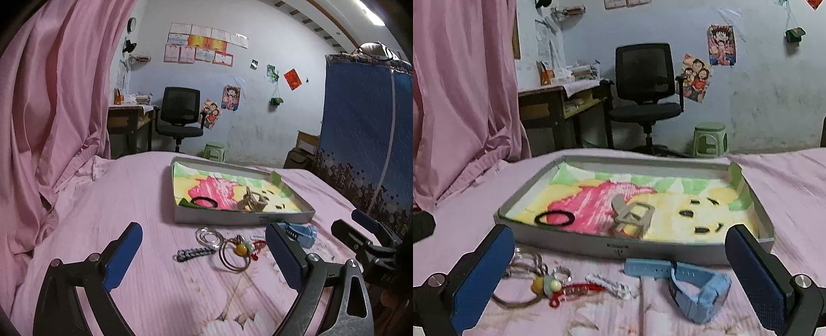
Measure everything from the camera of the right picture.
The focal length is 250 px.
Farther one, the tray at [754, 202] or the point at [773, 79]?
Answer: point at [773, 79]
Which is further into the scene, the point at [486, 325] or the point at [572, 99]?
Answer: point at [572, 99]
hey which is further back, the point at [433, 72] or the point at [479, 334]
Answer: point at [433, 72]
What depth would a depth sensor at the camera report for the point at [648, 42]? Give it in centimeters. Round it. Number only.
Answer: 193
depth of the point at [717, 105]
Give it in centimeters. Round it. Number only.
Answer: 202
